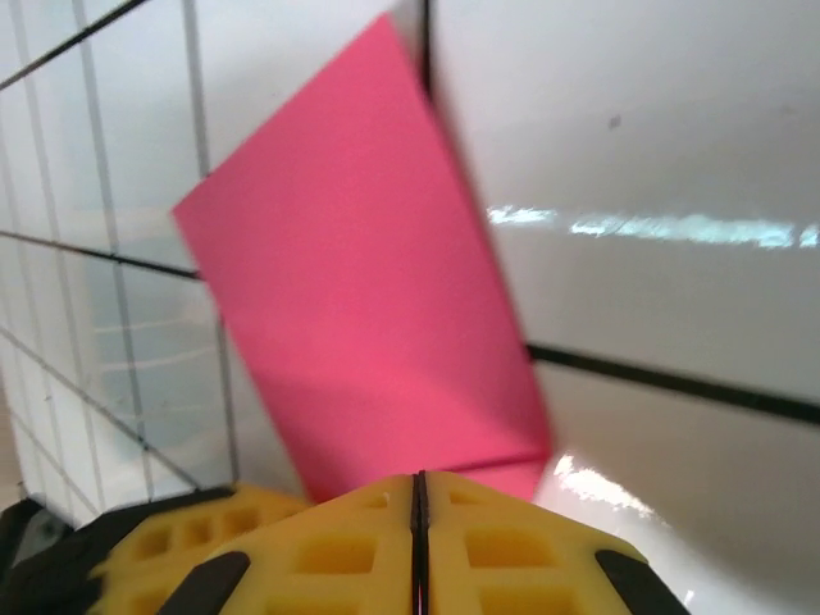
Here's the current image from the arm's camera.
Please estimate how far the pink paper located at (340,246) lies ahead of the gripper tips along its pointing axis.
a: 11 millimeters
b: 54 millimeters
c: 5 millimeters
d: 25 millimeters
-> b
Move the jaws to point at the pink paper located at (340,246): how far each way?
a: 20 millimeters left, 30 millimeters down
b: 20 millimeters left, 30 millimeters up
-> b
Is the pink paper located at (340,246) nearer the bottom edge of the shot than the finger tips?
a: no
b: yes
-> a
